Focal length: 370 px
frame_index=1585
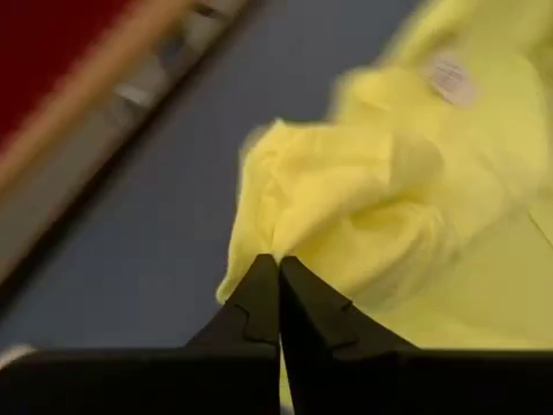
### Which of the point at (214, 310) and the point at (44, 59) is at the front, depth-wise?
the point at (214, 310)

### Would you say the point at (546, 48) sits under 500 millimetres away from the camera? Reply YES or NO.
YES

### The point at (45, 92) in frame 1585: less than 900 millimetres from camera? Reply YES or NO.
YES

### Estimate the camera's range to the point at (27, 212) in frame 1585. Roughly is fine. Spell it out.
four hundred seven millimetres

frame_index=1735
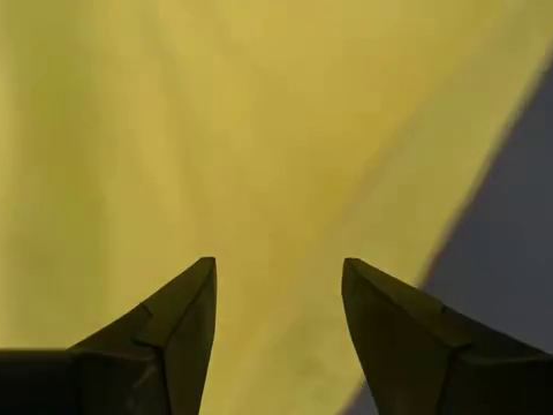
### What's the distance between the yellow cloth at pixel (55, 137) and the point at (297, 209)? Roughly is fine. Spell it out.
one hundred eleven millimetres

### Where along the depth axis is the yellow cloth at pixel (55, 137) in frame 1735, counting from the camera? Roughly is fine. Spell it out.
one hundred fifty-eight millimetres

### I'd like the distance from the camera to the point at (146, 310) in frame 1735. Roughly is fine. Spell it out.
sixty-nine millimetres

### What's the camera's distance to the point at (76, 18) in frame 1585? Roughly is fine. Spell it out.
four hundred forty-four millimetres

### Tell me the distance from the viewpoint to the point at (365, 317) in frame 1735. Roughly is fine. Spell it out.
eighty-nine millimetres

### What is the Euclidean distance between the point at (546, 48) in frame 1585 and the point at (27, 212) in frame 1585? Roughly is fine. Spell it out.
five hundred fifty-nine millimetres

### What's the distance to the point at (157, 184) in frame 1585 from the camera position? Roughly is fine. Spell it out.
four hundred thirty-two millimetres

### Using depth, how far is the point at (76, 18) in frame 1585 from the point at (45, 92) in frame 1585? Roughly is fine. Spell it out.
one hundred millimetres

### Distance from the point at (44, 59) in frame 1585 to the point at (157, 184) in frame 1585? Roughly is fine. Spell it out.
two hundred three millimetres

